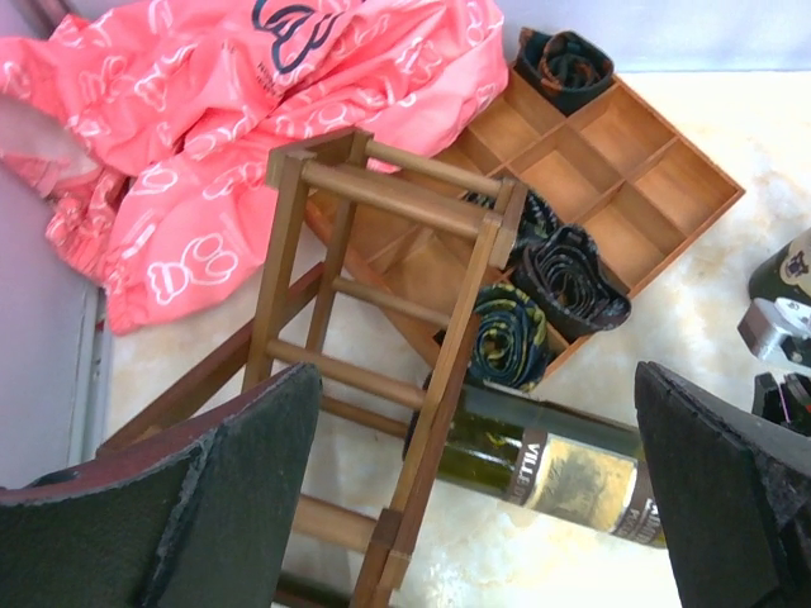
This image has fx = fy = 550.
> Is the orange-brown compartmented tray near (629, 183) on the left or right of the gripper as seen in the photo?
Right.
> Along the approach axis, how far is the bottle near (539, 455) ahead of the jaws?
0.070 meters.
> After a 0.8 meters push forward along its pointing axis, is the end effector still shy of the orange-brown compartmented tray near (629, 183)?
No.
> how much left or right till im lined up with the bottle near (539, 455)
0.040 meters to the right.
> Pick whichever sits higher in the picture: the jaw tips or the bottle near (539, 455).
The jaw tips.
